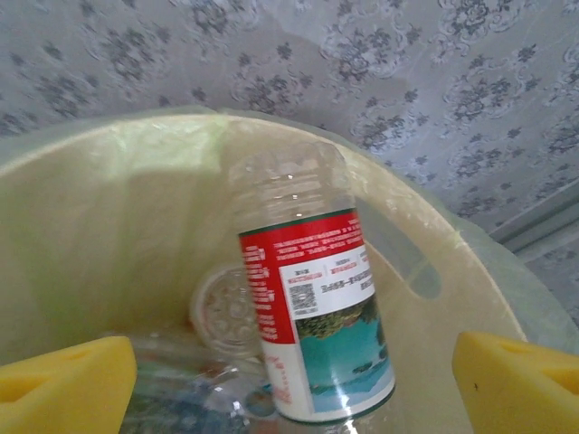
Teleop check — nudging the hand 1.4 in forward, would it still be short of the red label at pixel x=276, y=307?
Yes.

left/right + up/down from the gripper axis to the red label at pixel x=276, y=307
Left 0.3 in; down 1.3 in.

